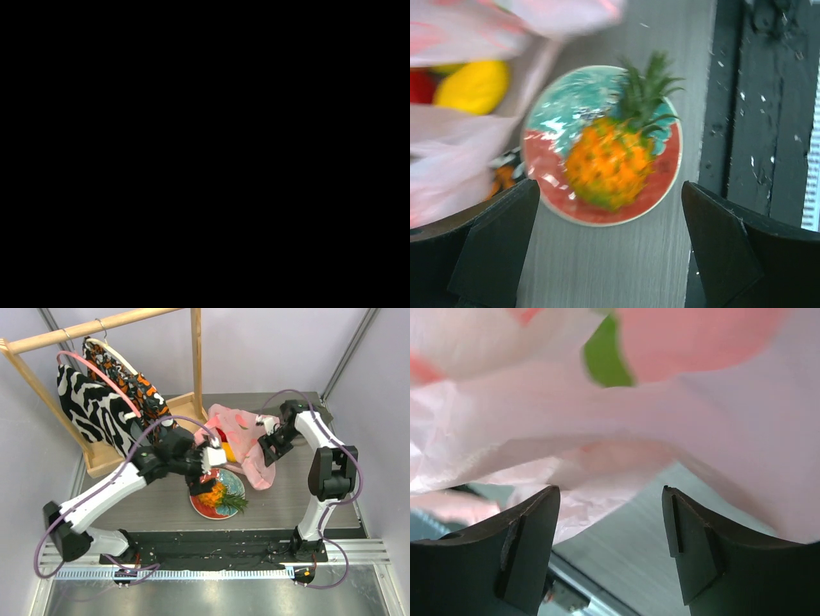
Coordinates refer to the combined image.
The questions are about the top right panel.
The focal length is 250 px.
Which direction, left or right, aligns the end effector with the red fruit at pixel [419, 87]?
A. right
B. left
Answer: B
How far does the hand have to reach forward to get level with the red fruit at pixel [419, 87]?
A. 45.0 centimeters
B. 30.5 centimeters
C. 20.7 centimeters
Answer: C
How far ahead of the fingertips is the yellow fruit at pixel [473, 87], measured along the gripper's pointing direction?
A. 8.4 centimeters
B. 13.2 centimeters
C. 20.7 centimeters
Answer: C
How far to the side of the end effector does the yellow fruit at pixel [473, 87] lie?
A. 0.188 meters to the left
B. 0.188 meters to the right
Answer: A
